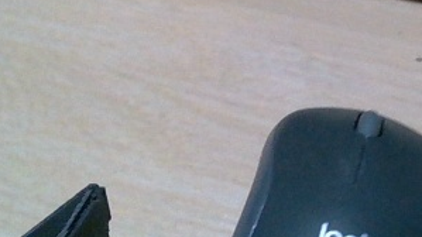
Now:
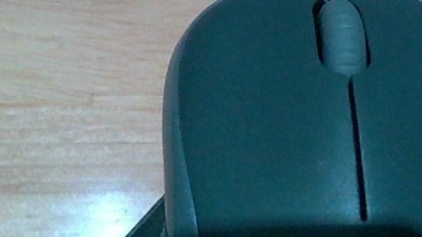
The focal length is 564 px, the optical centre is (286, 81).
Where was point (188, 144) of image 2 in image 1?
moved
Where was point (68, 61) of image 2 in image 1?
out of view
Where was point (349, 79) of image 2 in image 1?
moved
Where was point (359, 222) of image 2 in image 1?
moved
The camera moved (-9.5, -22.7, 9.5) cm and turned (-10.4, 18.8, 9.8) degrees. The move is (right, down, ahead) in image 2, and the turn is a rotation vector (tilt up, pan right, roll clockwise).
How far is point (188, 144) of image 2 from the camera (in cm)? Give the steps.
In image 1: it moved, so can't triangulate
Depth ≈ 8.3 cm
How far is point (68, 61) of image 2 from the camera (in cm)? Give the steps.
In image 1: out of view, so can't triangulate
Depth ≈ 14.0 cm
